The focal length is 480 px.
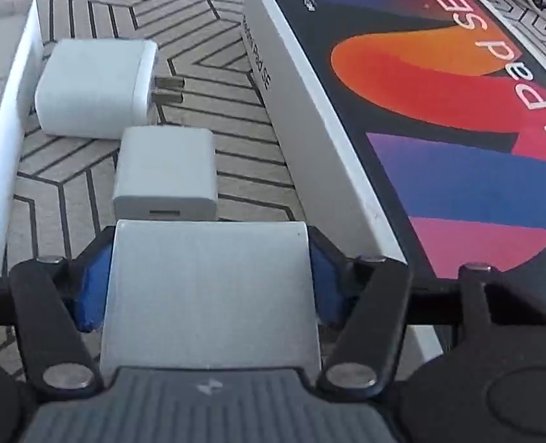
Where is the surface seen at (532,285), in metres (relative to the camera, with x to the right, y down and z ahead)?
(0.103, 0.030, 0.170)

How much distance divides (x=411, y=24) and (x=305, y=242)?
193 millimetres

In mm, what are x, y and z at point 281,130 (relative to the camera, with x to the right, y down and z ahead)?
(4, -47, 245)

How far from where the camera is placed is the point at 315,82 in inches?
8.53

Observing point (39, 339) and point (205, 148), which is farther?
point (205, 148)

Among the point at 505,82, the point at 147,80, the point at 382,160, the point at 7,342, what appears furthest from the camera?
the point at 505,82

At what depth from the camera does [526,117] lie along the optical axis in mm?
230

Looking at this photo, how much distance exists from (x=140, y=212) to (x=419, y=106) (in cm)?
13.8

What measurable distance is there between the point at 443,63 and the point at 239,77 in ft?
0.394

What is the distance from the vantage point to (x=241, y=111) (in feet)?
0.850

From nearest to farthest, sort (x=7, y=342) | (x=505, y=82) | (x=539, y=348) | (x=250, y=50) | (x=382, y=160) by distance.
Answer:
(x=539, y=348) → (x=7, y=342) → (x=382, y=160) → (x=505, y=82) → (x=250, y=50)

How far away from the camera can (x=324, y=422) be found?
6.0cm

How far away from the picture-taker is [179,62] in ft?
0.904

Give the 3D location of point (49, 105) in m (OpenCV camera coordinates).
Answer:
(-0.107, -0.053, 0.207)

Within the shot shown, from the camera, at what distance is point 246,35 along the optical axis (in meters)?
0.283

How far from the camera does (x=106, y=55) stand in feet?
0.735

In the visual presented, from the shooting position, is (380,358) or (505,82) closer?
(380,358)

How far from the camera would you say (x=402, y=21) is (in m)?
0.263

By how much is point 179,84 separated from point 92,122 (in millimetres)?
55

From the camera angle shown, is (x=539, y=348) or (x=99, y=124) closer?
(x=539, y=348)

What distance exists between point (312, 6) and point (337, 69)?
6.0cm

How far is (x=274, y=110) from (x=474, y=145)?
0.347 ft

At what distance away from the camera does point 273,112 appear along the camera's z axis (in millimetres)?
251
